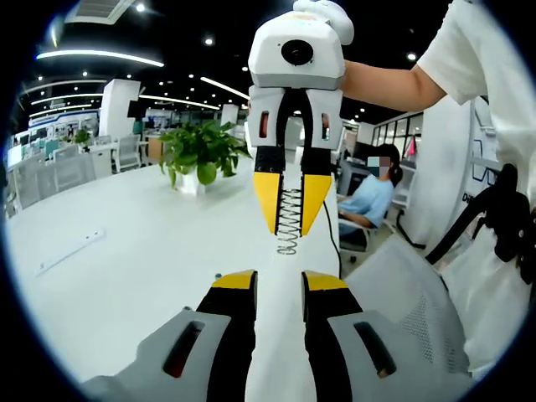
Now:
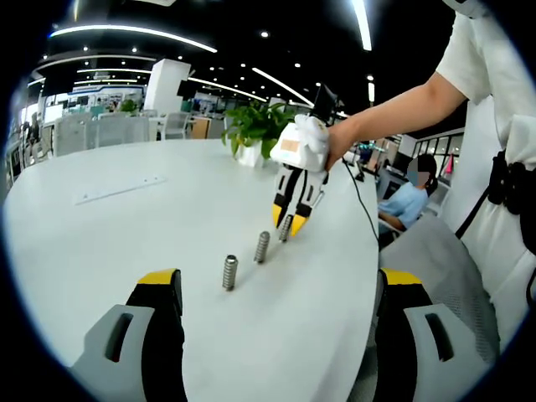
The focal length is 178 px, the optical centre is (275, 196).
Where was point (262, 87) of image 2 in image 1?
[213, 95]
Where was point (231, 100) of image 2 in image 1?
[184, 112]
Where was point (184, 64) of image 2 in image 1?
[134, 83]
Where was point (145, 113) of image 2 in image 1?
[99, 140]
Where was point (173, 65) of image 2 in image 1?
[123, 85]
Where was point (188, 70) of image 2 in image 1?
[137, 88]
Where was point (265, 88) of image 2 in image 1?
[216, 96]
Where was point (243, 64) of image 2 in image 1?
[191, 75]
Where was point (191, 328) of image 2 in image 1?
out of view
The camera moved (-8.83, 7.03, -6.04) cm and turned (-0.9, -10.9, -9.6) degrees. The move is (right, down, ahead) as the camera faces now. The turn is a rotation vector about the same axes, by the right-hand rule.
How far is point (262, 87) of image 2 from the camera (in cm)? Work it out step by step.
Match in image 1: (213, 95)
Lens distortion: too large to triangulate
Depth by eye ≈ 563.6 cm
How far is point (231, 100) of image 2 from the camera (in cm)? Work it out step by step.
Match in image 1: (184, 112)
Lens distortion: too large to triangulate
Depth by eye ≈ 569.3 cm
